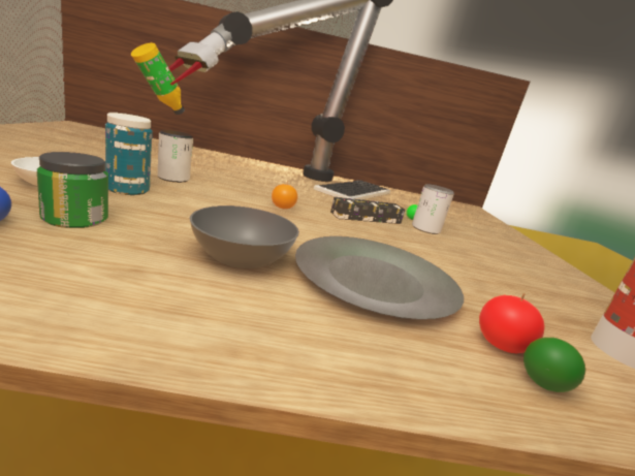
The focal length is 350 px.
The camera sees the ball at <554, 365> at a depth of 14.2 in.
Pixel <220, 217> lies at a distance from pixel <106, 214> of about 6.8 in.
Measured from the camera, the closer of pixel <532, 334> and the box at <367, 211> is pixel <532, 334>.
